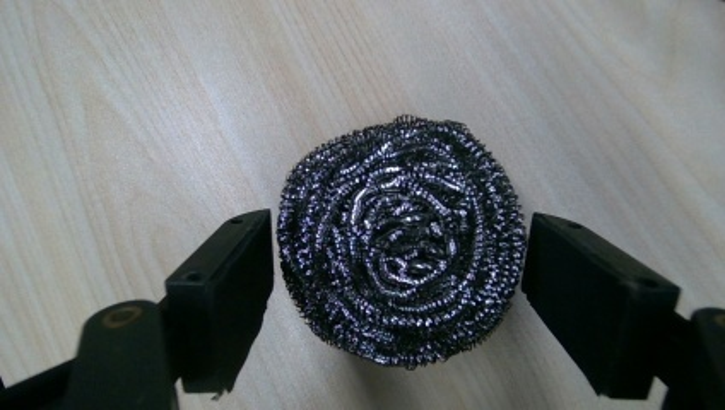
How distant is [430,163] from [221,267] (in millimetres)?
46

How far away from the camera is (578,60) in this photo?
114mm

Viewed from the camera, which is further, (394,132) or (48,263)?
(48,263)

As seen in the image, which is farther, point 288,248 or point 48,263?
point 48,263

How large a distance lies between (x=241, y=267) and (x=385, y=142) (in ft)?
0.129

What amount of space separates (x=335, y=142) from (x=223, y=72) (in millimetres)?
63

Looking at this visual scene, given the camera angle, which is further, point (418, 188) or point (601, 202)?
point (601, 202)

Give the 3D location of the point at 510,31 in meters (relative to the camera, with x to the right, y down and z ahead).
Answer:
(0.047, -0.054, 0.116)

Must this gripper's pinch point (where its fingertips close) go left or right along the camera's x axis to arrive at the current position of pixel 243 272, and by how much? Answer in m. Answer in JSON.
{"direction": "left", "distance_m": 0.033}

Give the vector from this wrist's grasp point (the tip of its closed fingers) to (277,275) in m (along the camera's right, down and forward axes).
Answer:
(-0.036, 0.016, 0.007)

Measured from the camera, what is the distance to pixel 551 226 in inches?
3.22

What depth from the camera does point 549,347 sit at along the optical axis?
11.1cm

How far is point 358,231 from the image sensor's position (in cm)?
7.9

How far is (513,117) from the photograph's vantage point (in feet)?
0.377

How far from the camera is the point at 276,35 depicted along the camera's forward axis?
0.122 meters

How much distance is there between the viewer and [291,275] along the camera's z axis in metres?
0.085

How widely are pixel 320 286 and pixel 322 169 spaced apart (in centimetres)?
2.6

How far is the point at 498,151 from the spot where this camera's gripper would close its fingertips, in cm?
4.1

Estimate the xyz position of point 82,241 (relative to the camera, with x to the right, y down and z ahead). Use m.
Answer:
(-0.095, 0.013, 0.125)

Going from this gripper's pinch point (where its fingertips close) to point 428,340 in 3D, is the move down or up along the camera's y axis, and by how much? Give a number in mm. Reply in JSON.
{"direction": "down", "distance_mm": 23}

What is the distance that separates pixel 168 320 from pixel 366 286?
38 millimetres

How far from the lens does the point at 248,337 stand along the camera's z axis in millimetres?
78

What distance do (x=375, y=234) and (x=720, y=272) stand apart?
0.107m

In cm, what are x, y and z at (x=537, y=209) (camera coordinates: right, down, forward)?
(5.4, 0.1, 11.3)

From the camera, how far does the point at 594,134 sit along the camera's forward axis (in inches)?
4.44
